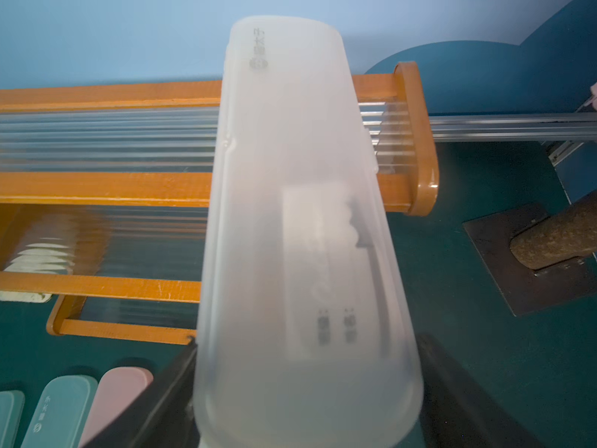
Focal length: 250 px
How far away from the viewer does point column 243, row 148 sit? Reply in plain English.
Point column 243, row 148 lies at roughly 12.2 cm from the camera.

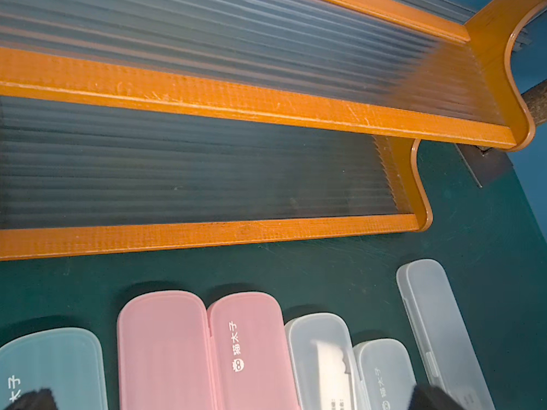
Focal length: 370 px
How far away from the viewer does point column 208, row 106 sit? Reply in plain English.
Point column 208, row 106 lies at roughly 20.6 cm from the camera.

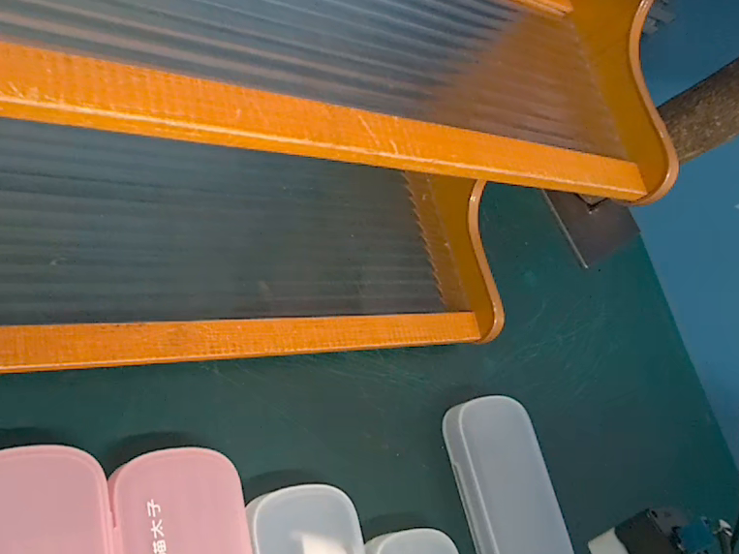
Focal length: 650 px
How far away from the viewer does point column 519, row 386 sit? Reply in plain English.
Point column 519, row 386 lies at roughly 56.2 cm from the camera.

